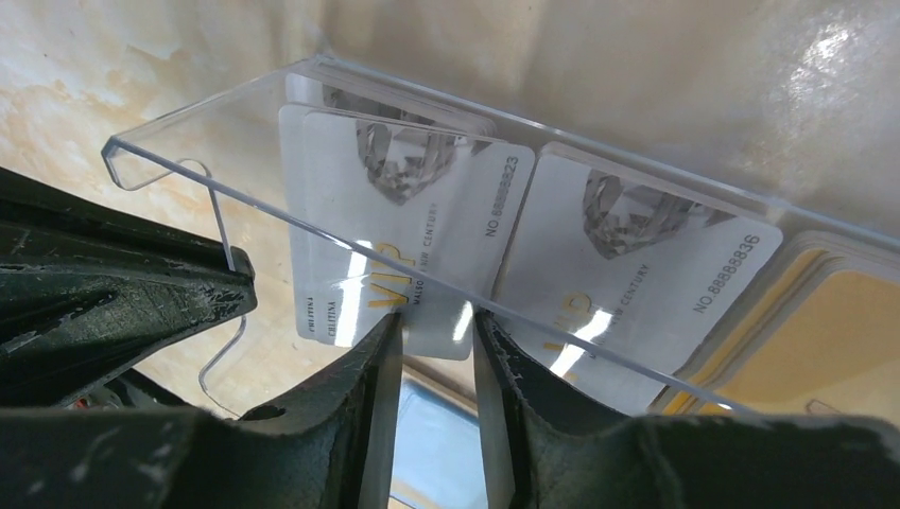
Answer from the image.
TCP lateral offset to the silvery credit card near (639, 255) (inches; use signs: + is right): 2.0
